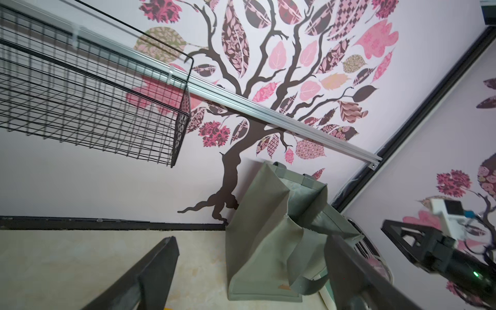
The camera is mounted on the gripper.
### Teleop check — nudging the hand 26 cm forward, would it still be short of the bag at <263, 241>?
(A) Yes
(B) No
B

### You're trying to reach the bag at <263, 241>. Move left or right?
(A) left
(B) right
B

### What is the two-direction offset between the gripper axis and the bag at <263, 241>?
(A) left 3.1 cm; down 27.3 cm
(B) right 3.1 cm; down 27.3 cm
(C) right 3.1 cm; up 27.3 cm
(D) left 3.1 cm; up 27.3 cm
B

